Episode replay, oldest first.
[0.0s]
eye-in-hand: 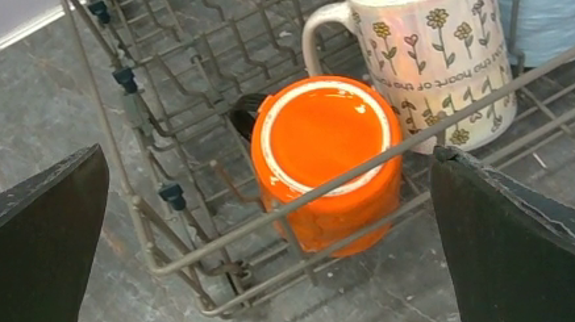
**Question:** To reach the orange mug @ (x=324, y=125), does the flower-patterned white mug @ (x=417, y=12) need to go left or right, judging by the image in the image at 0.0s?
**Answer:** left

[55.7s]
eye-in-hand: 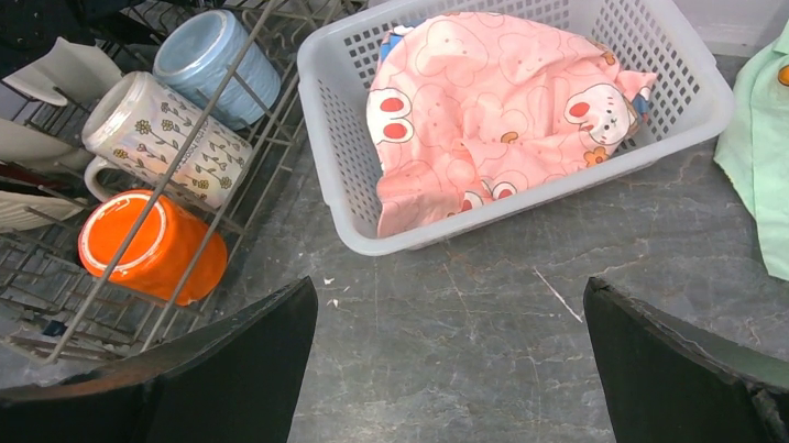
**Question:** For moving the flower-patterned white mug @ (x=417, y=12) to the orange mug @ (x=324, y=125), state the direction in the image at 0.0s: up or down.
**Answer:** down

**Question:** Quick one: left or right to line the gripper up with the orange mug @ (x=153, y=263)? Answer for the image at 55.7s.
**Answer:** left

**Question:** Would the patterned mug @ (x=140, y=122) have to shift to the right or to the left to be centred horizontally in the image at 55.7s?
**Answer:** right

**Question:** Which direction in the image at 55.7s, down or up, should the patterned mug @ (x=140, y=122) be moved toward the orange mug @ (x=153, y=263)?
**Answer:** down

